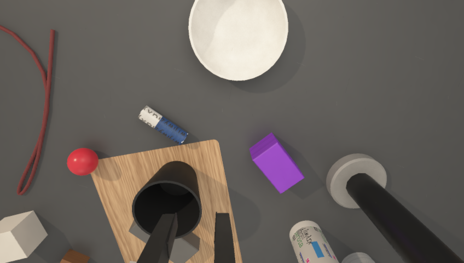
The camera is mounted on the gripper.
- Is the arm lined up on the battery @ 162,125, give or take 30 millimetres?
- No
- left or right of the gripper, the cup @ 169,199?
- Left
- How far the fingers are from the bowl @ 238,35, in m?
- 0.274 metres
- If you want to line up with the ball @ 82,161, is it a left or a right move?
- Left
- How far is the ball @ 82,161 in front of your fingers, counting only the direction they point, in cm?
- 21.7 centimetres
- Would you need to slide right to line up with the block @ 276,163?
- Yes
